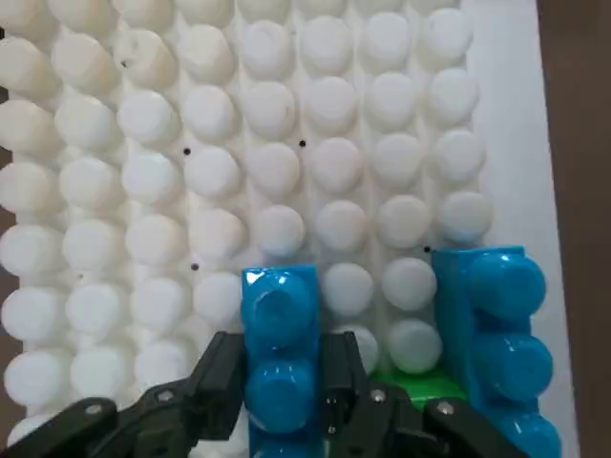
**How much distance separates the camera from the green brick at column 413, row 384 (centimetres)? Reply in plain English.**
In camera coordinates, the green brick at column 413, row 384 has a depth of 17.7 cm.

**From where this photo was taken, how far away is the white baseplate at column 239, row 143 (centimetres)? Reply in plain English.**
The distance between the camera and the white baseplate at column 239, row 143 comes out to 18.9 cm.

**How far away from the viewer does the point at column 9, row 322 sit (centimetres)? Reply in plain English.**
The point at column 9, row 322 lies at roughly 18.0 cm from the camera.

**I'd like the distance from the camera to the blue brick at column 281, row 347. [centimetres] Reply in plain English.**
From the lens, the blue brick at column 281, row 347 is about 12.6 cm away.

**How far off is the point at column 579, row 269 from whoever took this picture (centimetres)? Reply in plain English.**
The depth of the point at column 579, row 269 is 21.7 cm.

